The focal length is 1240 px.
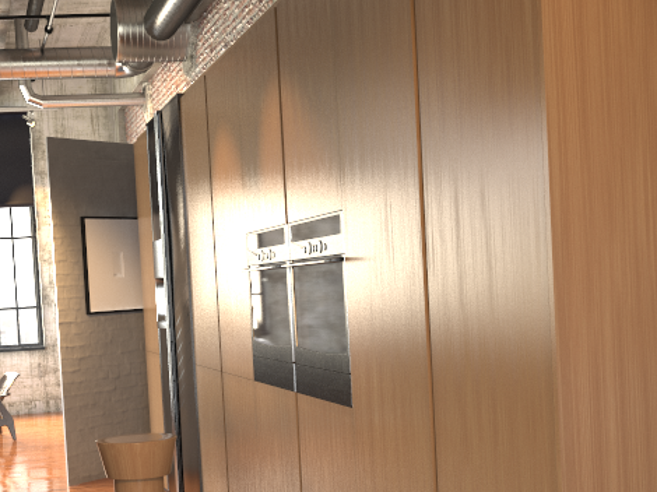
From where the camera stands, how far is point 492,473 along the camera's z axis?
3.69 meters

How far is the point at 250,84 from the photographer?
253 inches

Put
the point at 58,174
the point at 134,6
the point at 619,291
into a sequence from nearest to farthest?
1. the point at 619,291
2. the point at 58,174
3. the point at 134,6

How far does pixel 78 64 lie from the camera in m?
14.1

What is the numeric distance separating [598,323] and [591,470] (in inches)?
15.1

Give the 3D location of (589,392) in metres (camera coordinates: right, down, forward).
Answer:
(0.68, 0.38, 3.30)

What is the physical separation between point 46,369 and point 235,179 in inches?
467

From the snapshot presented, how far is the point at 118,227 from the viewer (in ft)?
38.0

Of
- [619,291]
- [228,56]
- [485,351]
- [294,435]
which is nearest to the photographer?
[619,291]

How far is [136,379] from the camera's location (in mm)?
11680

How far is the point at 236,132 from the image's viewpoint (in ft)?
22.3

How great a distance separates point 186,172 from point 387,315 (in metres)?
4.05

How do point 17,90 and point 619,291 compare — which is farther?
point 17,90

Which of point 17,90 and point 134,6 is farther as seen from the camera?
point 17,90

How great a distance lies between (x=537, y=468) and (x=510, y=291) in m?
0.50

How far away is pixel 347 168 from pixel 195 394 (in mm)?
3818

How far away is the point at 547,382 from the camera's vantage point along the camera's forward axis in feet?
10.9

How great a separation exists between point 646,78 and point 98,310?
847 centimetres

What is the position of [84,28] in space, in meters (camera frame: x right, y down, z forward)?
(-3.27, -2.91, 16.65)

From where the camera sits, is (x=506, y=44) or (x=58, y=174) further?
(x=58, y=174)

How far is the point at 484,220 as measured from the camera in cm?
369

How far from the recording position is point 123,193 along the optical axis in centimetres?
1171

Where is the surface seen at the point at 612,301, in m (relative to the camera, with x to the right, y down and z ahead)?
(0.74, 0.15, 3.33)
